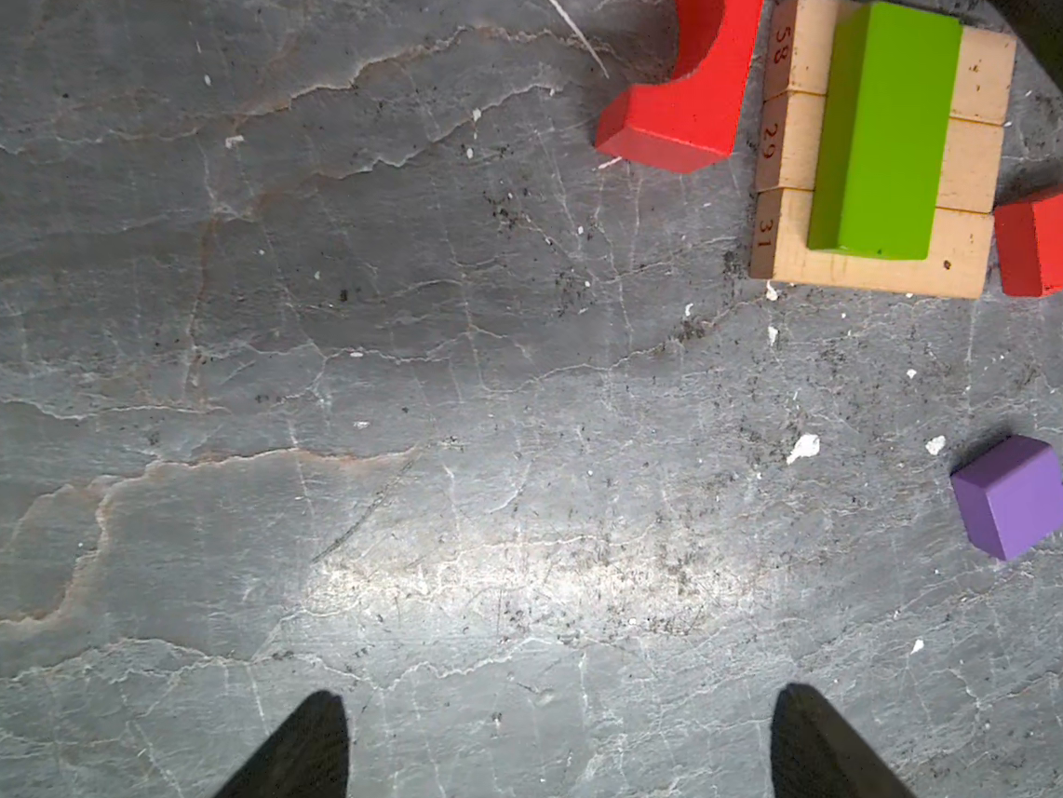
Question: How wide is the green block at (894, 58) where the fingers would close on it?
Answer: 3.3 centimetres

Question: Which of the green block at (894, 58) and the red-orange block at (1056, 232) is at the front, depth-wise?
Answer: the green block

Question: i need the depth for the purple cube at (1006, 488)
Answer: 21.2 centimetres

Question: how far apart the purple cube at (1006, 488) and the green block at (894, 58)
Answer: 13.8 centimetres

